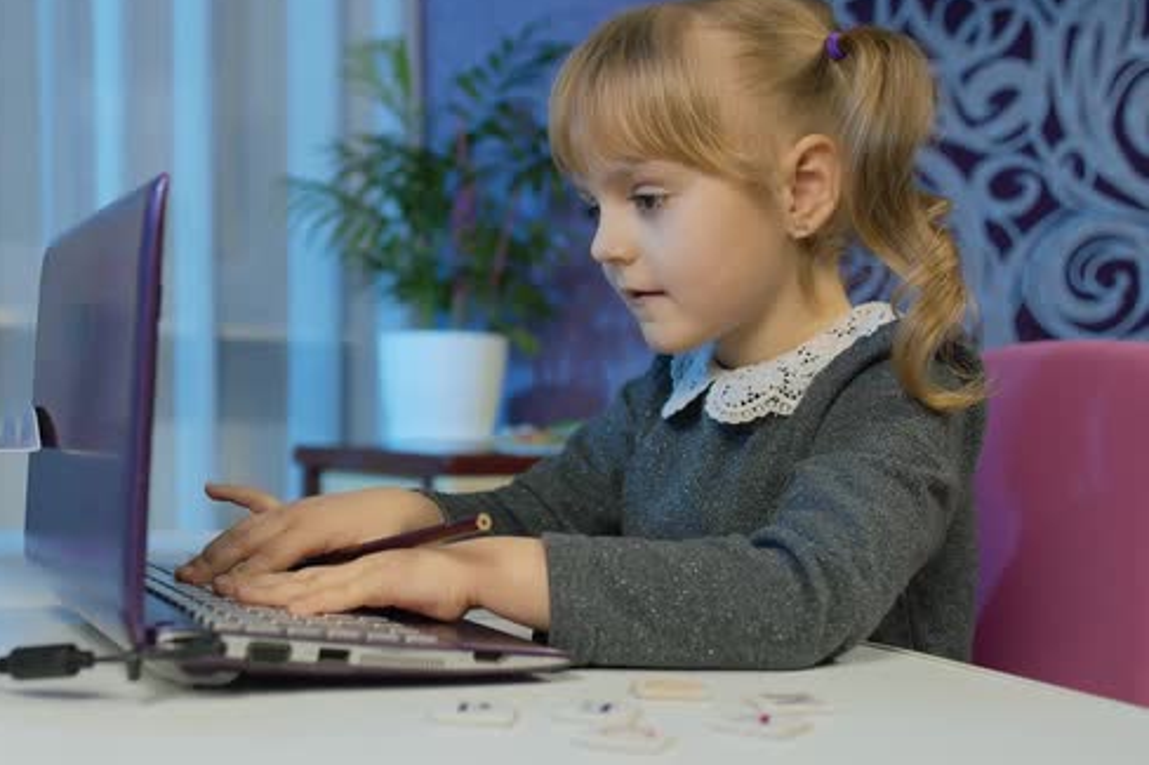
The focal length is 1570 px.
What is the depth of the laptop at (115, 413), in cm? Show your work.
Edge pixels: (148, 180), (551, 669)
Real size ≈ 26.4 cm
Size in pixels = √((551 - 148)² + (669 - 180)²) = 634 px
Depth = focal length × real size / size in pixels = 1570 × 26.4 / 634 = 65.4 cm
